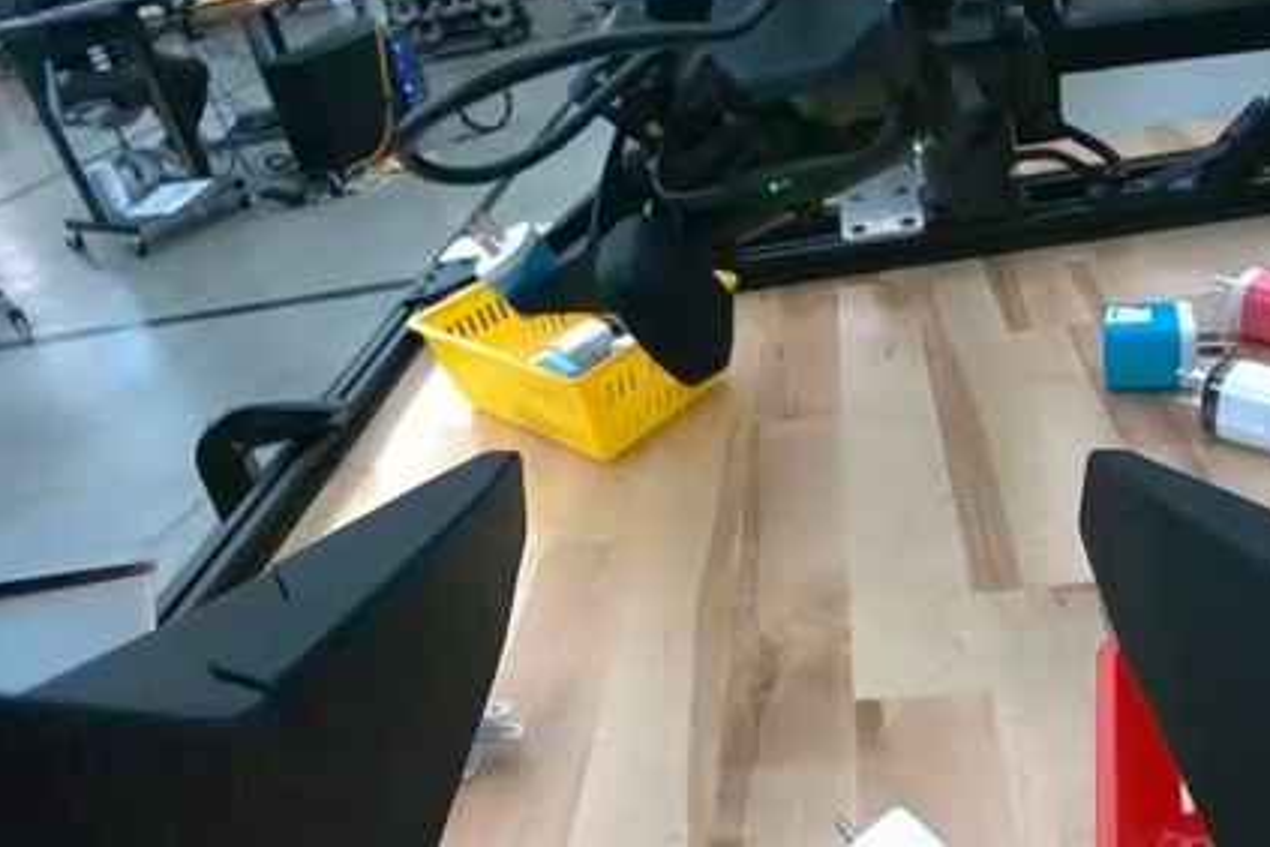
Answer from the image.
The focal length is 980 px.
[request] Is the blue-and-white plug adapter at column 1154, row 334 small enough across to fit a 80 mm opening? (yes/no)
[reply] Yes
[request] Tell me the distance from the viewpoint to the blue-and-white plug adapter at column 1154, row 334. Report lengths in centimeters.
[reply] 41.3
